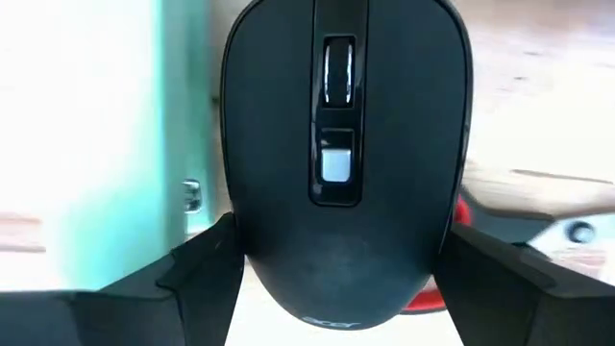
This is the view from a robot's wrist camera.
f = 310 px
Operator: In the gripper frame, how far must I translate up or down so I'm aligned with the black computer mouse near (343, 153)? Reply in plain English.
Robot: About 34 mm up.
Operator: At what distance from the camera does the black computer mouse near (343, 153) appear? Reply in plain English.
Robot: Around 78 mm.
